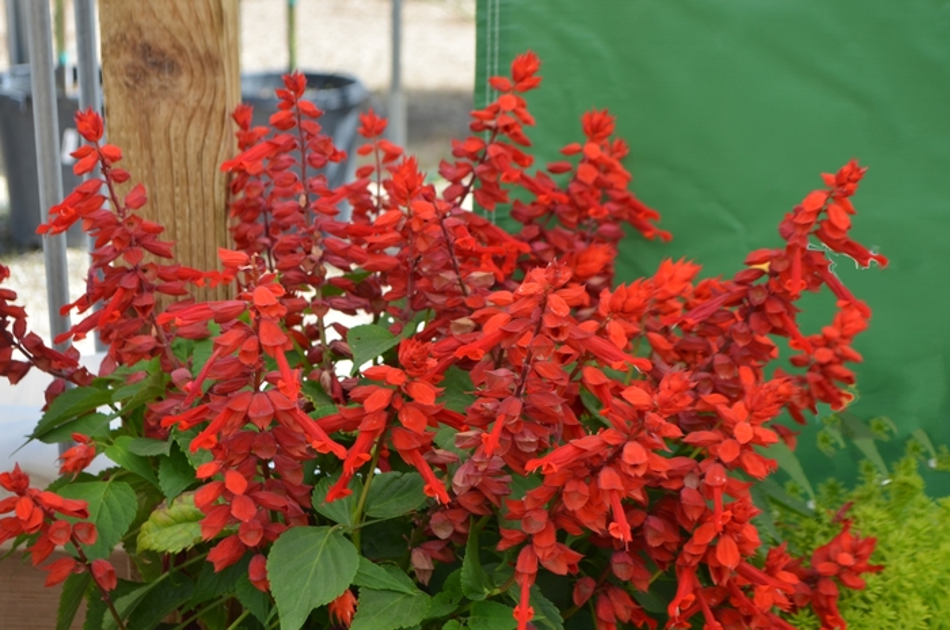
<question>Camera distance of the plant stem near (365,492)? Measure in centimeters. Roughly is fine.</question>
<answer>Looks like 82 cm.</answer>
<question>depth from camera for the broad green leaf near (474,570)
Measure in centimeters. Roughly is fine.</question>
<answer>Looks like 81 cm.</answer>
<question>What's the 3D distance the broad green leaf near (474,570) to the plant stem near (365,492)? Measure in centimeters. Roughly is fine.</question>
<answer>That's roughly 7 cm.</answer>
